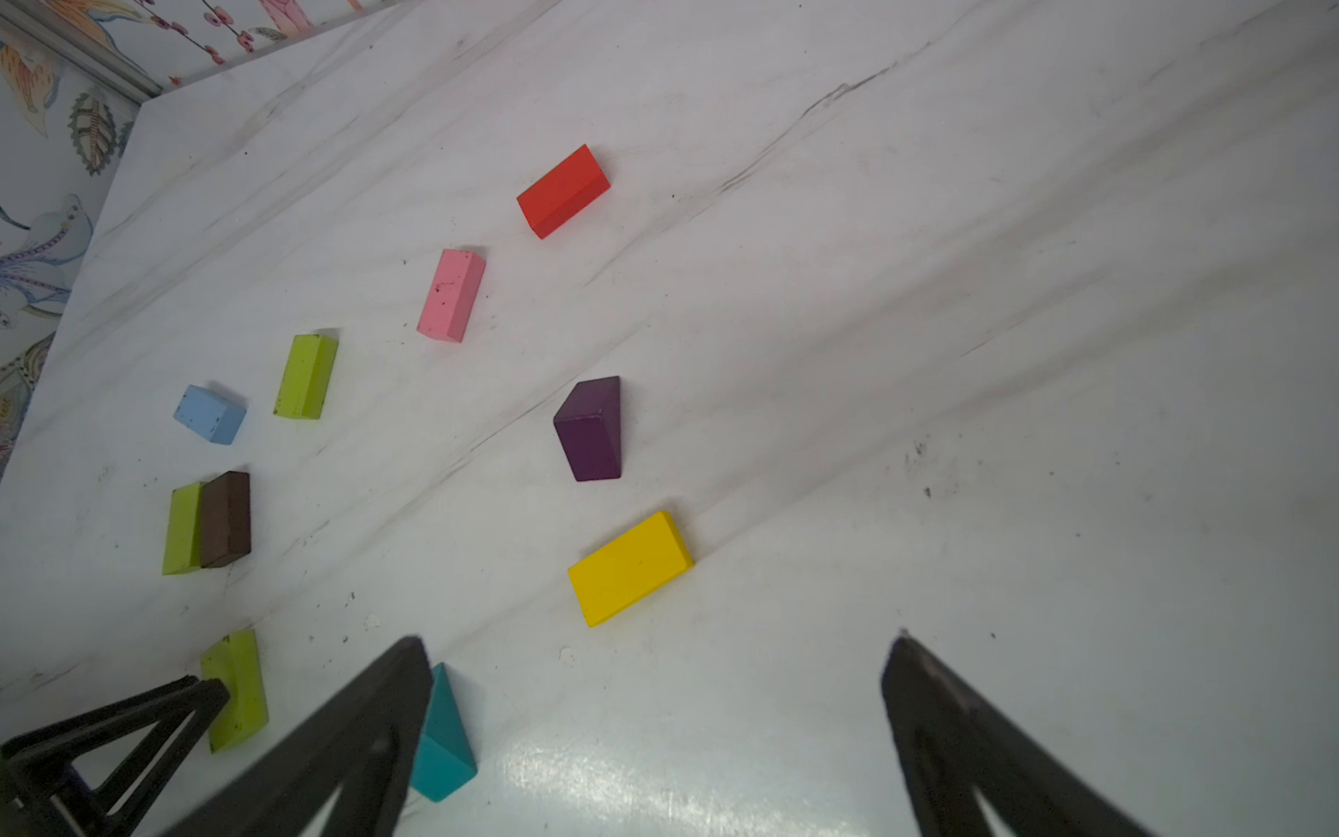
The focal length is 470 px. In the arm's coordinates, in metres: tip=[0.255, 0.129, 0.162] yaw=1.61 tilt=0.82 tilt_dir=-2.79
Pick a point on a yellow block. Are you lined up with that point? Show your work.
Yellow block: pixel (621, 573)
Where the gripper would land, going straight down: (746, 595)
Error right in the image ≈ -0.061 m
Error up in the image ≈ 0.010 m
Image right, in the arm's axes = (cos(yaw), sin(yaw)) = (cos(1.61), sin(1.61)) = (-0.039, 0.999)
Image up, in the arm's axes = (-sin(yaw), cos(yaw)) = (-0.999, -0.039)
Move = error right × image right + error up × image up = -0.061 × (-0.039, 0.999) + 0.010 × (-0.999, -0.039) = (-0.008, -0.061) m
New position = tip + move = (0.255, 0.129) + (-0.008, -0.061) = (0.247, 0.068) m
Length of the move = √((-0.008)² + (-0.061)²) = 0.062 m
Lined up (within 0.02 m)? 0.062 ≥ 0.02, so no
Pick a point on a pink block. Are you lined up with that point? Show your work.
Pink block: pixel (453, 291)
Where the gripper would land, going straight down: (746, 595)
Error right in the image ≈ -0.186 m
Error up in the image ≈ 0.182 m
Image right, in the arm's axes = (cos(yaw), sin(yaw)) = (cos(1.61), sin(1.61)) = (-0.039, 0.999)
Image up, in the arm's axes = (-sin(yaw), cos(yaw)) = (-0.999, -0.039)
Move = error right × image right + error up × image up = -0.186 × (-0.039, 0.999) + 0.182 × (-0.999, -0.039) = (-0.175, -0.193) m
New position = tip + move = (0.255, 0.129) + (-0.175, -0.193) = (0.080, -0.064) m
Length of the move = √((-0.175)² + (-0.193)²) = 0.261 m
Lined up (within 0.02 m)? 0.261 ≥ 0.02, so no
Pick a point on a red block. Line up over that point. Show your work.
Red block: pixel (574, 184)
Where the gripper would land, going straight down: (746, 595)
Error right in the image ≈ -0.096 m
Error up in the image ≈ 0.242 m
Image right, in the arm's axes = (cos(yaw), sin(yaw)) = (cos(1.61), sin(1.61)) = (-0.039, 0.999)
Image up, in the arm's axes = (-sin(yaw), cos(yaw)) = (-0.999, -0.039)
Move = error right × image right + error up × image up = -0.096 × (-0.039, 0.999) + 0.242 × (-0.999, -0.039) = (-0.238, -0.105) m
New position = tip + move = (0.255, 0.129) + (-0.238, -0.105) = (0.017, 0.024) m
Length of the move = √((-0.238)² + (-0.105)²) = 0.260 m
Lined up before the move (within 0.02 m)? 0.260 ≥ 0.02, so no
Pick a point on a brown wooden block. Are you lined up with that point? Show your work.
Brown wooden block: pixel (225, 495)
Where the gripper would land, going straight down: (746, 595)
Error right in the image ≈ -0.376 m
Error up in the image ≈ 0.060 m
Image right, in the arm's axes = (cos(yaw), sin(yaw)) = (cos(1.61), sin(1.61)) = (-0.039, 0.999)
Image up, in the arm's axes = (-sin(yaw), cos(yaw)) = (-0.999, -0.039)
Move = error right × image right + error up × image up = -0.376 × (-0.039, 0.999) + 0.060 × (-0.999, -0.039) = (-0.045, -0.378) m
New position = tip + move = (0.255, 0.129) + (-0.045, -0.378) = (0.210, -0.249) m
Length of the move = √((-0.045)² + (-0.378)²) = 0.381 m
Lined up (within 0.02 m)? 0.381 ≥ 0.02, so no
